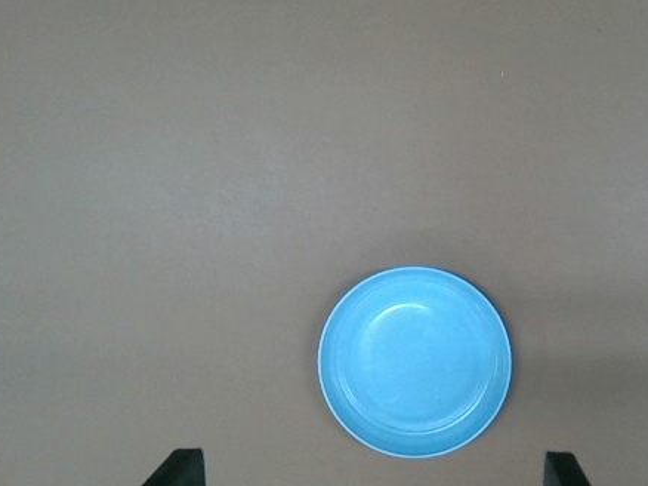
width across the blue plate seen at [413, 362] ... 202 millimetres.
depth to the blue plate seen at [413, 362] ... 611 millimetres.
